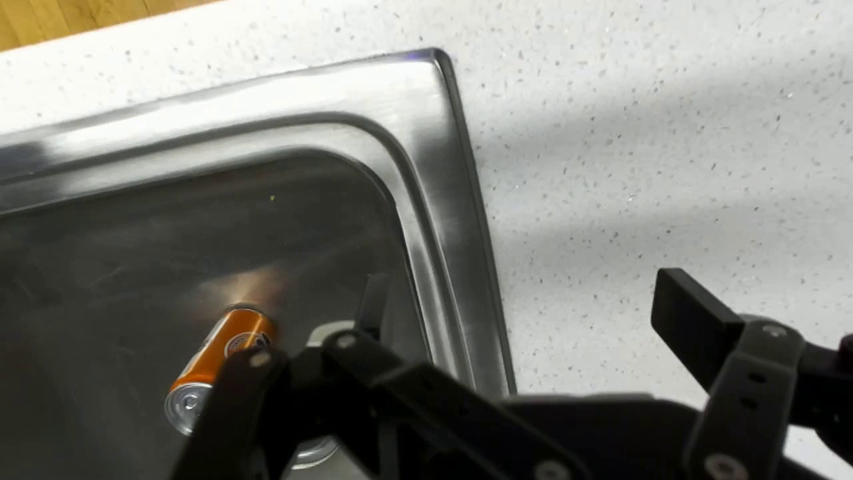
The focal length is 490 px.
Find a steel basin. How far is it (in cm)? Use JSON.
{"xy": [299, 247], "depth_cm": 42.7}
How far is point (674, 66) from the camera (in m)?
0.256
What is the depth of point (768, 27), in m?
0.250
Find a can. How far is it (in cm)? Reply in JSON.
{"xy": [222, 343], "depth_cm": 39.9}
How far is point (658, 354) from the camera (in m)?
0.319
